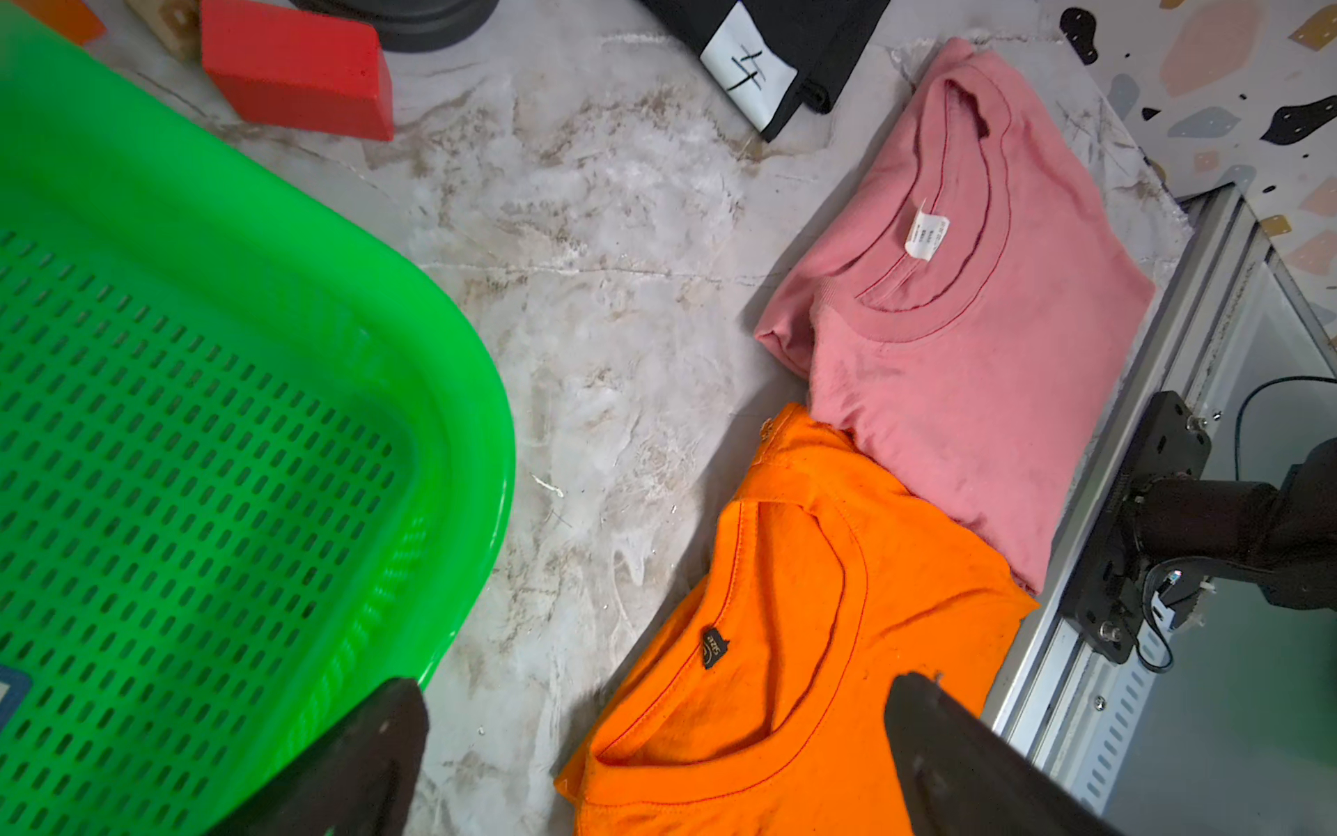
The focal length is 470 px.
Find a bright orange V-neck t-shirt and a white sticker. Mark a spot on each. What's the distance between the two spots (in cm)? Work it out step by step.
Bright orange V-neck t-shirt: at (851, 590), depth ≈ 25.9 cm
White sticker: at (749, 71), depth ≈ 25.9 cm
Gap in the image plane ≈ 27.5 cm
Depth gap = 25.9 − 25.9 = 0.0 cm
Straight-line distance = √(gap in the image plane² + depth gap²) = √(27.5² + 0.0²) = 27.5 cm
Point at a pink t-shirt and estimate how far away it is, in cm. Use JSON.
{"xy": [958, 355], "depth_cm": 28.8}
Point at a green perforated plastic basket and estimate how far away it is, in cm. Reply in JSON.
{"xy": [257, 439], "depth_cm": 19.2}
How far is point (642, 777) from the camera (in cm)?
21.9
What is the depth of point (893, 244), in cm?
27.5
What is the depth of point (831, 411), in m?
0.241
